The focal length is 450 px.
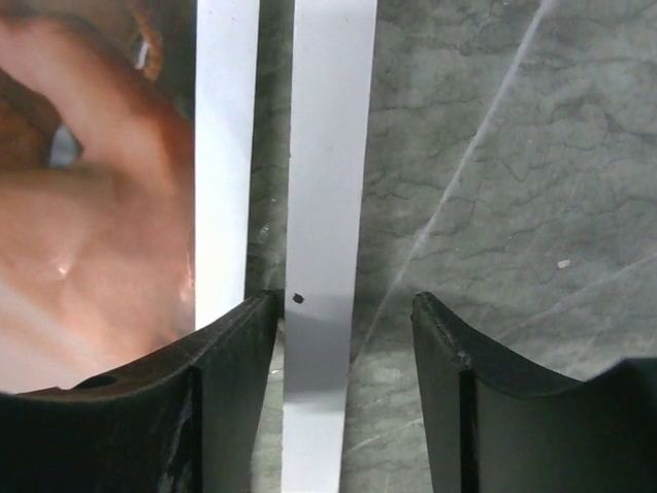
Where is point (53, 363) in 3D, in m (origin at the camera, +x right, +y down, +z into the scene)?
(-0.096, 0.041, 0.164)

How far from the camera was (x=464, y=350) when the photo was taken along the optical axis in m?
0.090

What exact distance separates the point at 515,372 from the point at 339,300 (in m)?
0.074

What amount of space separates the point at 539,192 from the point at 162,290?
130 mm

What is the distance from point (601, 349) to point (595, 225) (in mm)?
48

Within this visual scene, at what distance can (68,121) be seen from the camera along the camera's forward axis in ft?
0.449

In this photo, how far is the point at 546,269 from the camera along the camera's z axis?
149 mm

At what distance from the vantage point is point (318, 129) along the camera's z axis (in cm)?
13.0

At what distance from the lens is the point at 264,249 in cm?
15.0

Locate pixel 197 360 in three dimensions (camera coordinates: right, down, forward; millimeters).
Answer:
(-25, 22, 87)

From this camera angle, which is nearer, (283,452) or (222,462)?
(222,462)

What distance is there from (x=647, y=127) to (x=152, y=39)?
151 millimetres

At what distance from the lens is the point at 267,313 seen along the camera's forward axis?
133mm

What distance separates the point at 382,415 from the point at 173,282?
9.0cm

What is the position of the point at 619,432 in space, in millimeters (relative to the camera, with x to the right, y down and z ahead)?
(23, 15, 33)

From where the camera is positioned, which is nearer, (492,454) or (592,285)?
(492,454)

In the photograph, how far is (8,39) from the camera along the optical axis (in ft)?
0.432

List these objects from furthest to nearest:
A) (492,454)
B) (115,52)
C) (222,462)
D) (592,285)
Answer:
1. (592,285)
2. (115,52)
3. (222,462)
4. (492,454)

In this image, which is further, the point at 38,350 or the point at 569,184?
the point at 38,350

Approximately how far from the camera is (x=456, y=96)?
0.133m

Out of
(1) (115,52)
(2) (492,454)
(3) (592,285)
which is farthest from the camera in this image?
(3) (592,285)

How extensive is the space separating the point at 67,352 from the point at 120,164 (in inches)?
2.80

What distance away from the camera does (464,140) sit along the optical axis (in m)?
0.137
